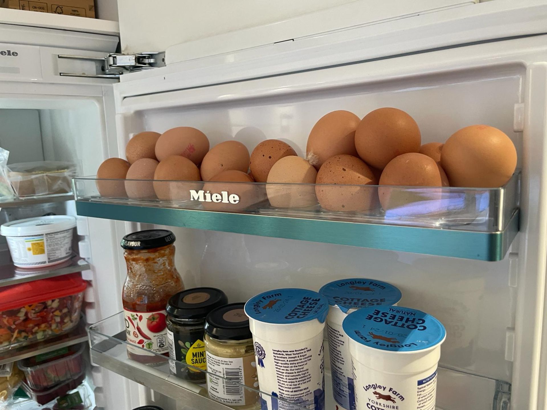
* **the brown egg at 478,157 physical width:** 5.0 cm
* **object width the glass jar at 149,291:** 7.1 cm
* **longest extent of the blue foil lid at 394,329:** 8.8 cm
